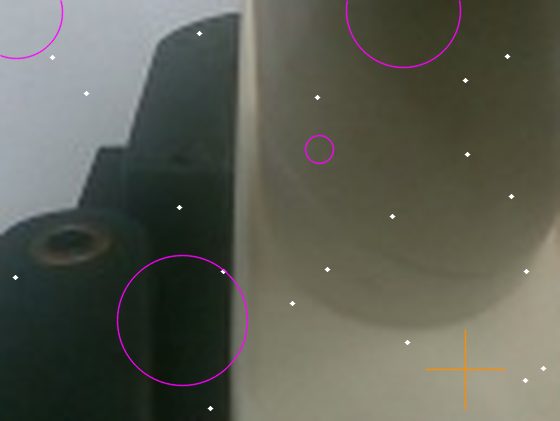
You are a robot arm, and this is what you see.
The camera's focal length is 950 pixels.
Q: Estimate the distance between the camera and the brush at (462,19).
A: The brush at (462,19) appears at a camera distance of 5.6 cm.
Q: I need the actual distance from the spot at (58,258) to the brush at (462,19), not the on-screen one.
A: The estimated distance from the brush at (462,19) to the spot at (58,258) is 3.8 cm.
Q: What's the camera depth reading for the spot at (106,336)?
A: As far as I can tell, the spot at (106,336) is 6.6 cm from the camera.
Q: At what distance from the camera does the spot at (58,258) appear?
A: The depth of the spot at (58,258) is 7.6 cm.
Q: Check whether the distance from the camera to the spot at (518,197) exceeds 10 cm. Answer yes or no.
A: no
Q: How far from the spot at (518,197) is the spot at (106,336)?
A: Going straight from the spot at (106,336) to the spot at (518,197) covers 3.2 cm.
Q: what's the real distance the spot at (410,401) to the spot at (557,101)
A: The vector from the spot at (410,401) to the spot at (557,101) has a length of 2.6 cm.
